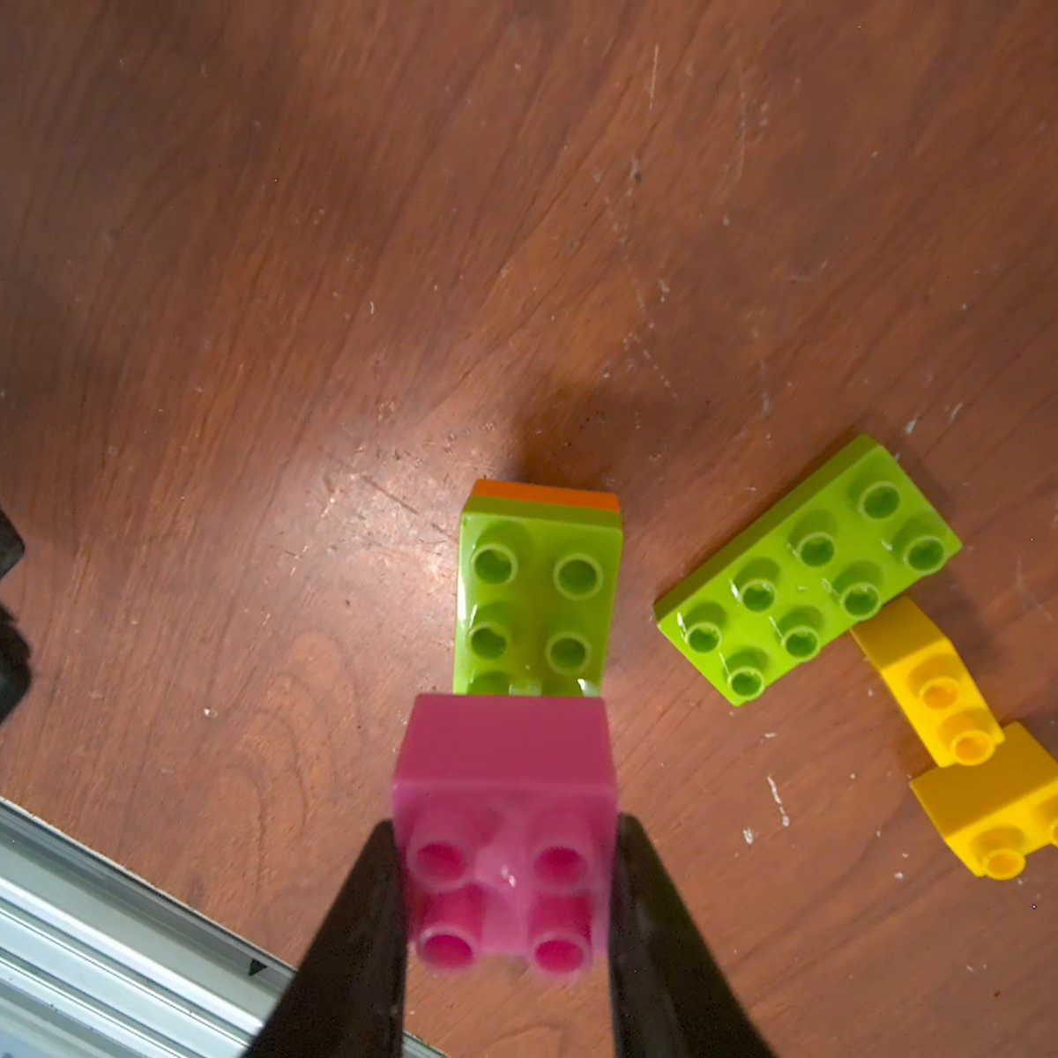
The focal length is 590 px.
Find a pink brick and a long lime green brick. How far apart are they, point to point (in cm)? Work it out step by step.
Pink brick: at (504, 799), depth ~ 7.8 cm
Long lime green brick: at (852, 538), depth ~ 13.6 cm
Offset across the image ~ 8.4 cm
Depth offset = 13.6 - 7.8 = 5.8 cm
Distance = sqrt(offset across the image**2 + depth offset**2) = sqrt(8.4**2 + 5.8**2) = 10.2 cm
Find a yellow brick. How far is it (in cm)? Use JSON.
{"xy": [1010, 806], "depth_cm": 14.6}
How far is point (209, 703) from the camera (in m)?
0.189
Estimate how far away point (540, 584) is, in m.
0.126
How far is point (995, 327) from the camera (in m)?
0.127
